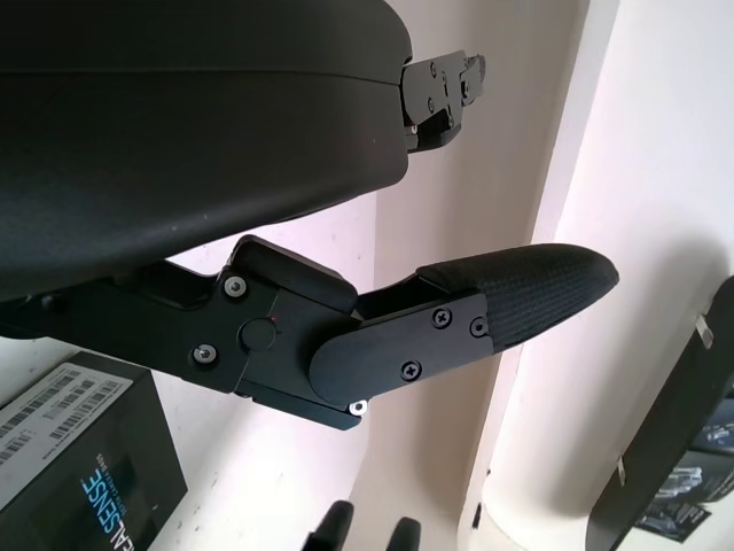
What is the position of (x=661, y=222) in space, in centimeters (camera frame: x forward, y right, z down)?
(42.3, 28.0, -4.7)

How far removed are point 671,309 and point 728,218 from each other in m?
0.109

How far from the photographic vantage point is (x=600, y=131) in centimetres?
39.4

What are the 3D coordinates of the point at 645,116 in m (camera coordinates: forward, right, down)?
(0.378, 0.237, -0.131)

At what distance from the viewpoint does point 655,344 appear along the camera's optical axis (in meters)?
0.497

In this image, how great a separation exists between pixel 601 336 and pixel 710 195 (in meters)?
0.185

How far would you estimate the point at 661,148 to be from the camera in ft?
1.275

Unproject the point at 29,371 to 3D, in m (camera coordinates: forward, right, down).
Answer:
(0.173, -0.131, 0.039)

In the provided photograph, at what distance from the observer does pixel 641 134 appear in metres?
0.386

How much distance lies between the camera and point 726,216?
15.91 inches

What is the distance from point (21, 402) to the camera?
16.8 centimetres

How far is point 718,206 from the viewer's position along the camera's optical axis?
0.402 metres

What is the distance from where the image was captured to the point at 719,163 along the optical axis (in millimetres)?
383

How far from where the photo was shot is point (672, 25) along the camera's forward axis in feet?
1.120
